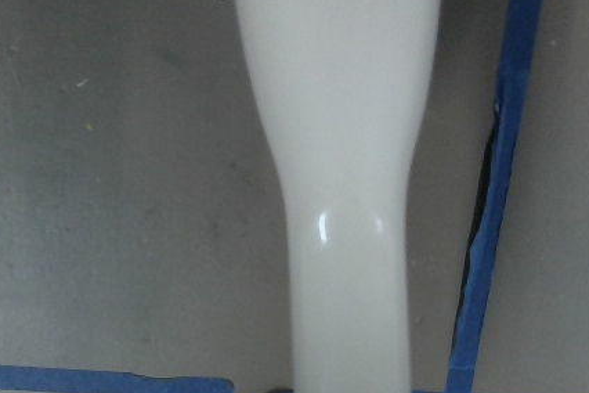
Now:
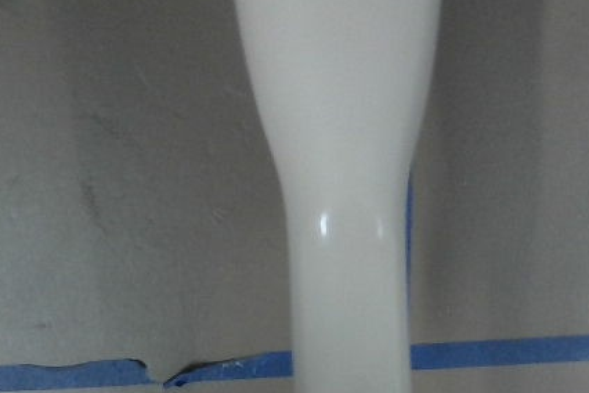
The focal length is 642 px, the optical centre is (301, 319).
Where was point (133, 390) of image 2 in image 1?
out of view
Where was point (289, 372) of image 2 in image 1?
out of view
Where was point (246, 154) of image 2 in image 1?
hidden
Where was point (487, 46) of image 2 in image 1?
[578, 146]
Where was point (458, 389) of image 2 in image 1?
out of view
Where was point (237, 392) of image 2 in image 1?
out of view
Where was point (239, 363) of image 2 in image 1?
out of view
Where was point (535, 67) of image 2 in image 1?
out of view
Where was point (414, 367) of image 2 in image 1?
out of view
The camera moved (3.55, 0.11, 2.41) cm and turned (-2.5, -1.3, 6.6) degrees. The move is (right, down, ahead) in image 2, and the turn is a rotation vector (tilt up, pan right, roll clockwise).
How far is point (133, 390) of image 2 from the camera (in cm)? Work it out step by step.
Match in image 1: out of view, so can't triangulate
Estimated depth ≈ 22.0 cm
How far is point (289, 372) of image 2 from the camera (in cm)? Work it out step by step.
Match in image 1: out of view, so can't triangulate
Estimated depth ≈ 21.9 cm
